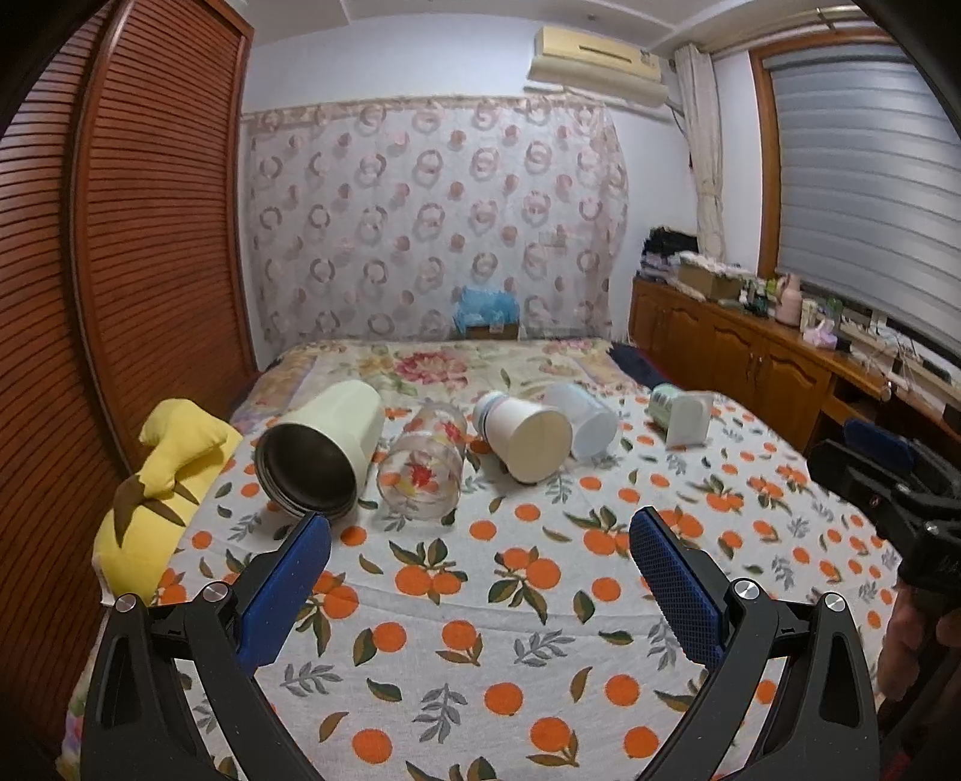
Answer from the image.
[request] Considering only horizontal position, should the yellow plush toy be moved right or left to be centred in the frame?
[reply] right
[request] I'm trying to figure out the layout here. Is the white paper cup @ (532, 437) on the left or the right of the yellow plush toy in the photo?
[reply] right
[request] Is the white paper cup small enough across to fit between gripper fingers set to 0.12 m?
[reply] Yep
